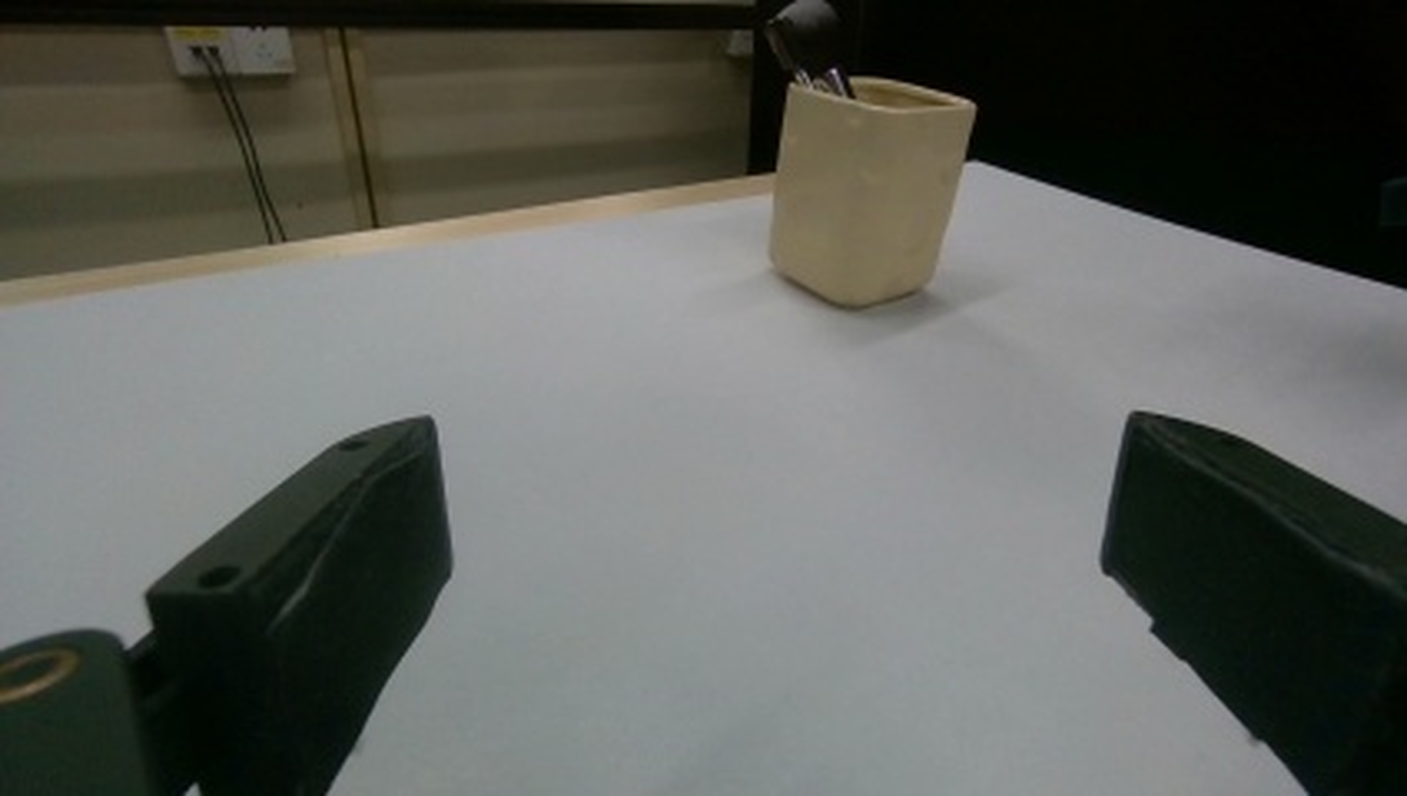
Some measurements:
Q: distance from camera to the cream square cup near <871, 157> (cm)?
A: It's roughly 35.6 cm from the lens.
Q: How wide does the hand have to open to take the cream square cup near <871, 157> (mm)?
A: My estimate is 99 mm.
